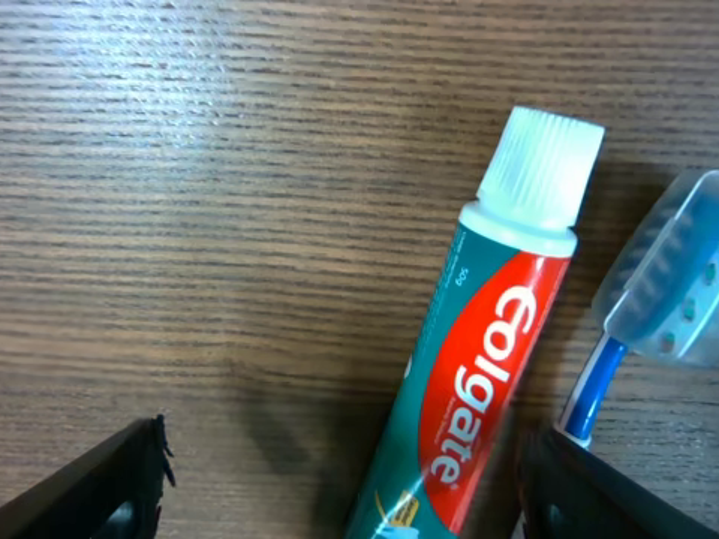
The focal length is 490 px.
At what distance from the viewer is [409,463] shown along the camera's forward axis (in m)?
0.105

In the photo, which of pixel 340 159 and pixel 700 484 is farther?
pixel 700 484

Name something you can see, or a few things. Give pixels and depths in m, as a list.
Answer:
- capped blue toothbrush (680,285): 0.089 m

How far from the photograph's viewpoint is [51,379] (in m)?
0.122

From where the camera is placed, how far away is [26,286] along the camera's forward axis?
0.376ft

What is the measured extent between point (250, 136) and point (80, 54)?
0.039 metres

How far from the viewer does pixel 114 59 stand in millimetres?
99

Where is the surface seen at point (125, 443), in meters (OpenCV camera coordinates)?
(-0.039, 0.029, 0.079)

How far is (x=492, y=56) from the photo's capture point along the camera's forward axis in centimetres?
9.7

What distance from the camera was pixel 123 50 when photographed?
3.86 inches

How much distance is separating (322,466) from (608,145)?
102 millimetres

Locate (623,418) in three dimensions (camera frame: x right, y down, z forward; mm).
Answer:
(65, 37, 121)

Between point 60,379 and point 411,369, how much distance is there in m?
0.090

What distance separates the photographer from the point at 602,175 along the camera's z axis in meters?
0.103

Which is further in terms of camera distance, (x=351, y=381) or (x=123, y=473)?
(x=351, y=381)

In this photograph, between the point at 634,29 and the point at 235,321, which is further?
the point at 235,321

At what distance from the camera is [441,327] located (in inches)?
3.74

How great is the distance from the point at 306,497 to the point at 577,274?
0.090m
